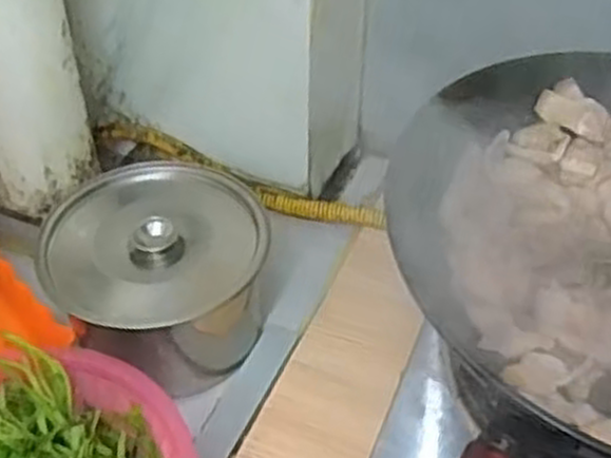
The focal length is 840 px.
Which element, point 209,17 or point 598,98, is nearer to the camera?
point 598,98

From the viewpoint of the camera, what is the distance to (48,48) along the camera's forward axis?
784 mm

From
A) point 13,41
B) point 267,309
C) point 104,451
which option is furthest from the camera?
point 267,309

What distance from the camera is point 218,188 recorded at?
774 mm

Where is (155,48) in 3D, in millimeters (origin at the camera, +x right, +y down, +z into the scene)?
(-159, -192, 896)

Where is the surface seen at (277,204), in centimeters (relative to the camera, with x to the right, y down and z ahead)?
(-3.2, -2.8, 93.9)

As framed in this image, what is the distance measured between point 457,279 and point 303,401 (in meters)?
0.255

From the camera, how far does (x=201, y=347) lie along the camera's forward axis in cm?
73.2

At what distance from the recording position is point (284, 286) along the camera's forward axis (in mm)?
864

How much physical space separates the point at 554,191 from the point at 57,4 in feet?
1.551

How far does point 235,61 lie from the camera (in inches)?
34.10

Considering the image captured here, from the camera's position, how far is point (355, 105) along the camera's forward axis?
0.921 meters

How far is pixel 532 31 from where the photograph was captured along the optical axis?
2.673ft

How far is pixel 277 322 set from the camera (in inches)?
32.43

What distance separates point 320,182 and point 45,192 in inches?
11.34

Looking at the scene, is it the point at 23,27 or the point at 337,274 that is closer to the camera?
the point at 23,27

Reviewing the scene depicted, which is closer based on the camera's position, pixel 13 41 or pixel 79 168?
pixel 13 41

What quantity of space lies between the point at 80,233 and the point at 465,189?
1.151 feet

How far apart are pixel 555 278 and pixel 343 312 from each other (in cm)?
28.0

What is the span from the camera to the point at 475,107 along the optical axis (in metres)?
0.634

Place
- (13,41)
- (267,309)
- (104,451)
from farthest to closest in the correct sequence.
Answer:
(267,309) > (13,41) > (104,451)

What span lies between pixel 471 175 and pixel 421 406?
176 mm

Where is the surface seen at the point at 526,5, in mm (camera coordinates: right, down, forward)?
(214, -217, 809)
